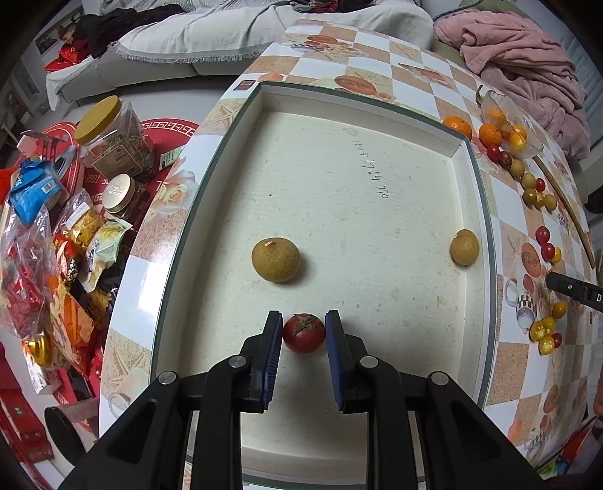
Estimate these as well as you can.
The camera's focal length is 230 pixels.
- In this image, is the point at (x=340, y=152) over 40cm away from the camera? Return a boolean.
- False
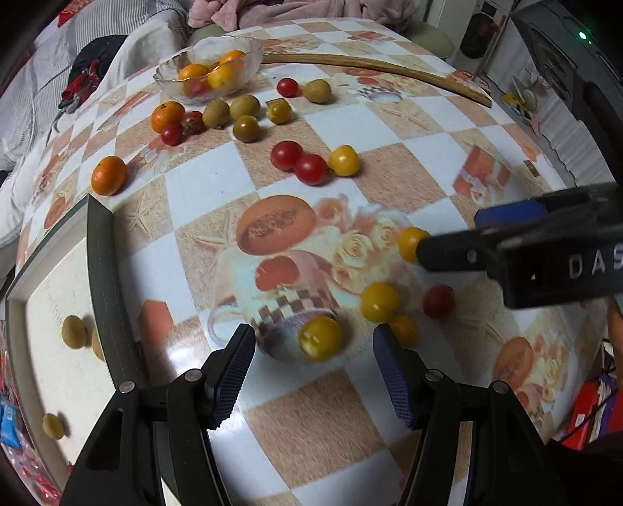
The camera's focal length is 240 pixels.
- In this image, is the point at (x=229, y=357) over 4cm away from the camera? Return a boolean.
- True
